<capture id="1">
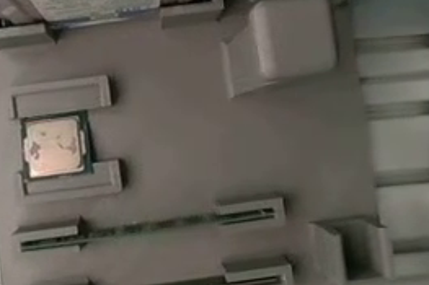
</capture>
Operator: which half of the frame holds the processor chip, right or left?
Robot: left
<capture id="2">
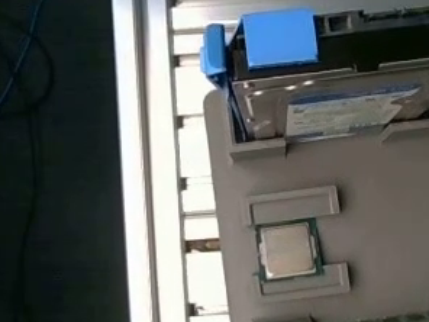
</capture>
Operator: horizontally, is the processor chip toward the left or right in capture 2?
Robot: right
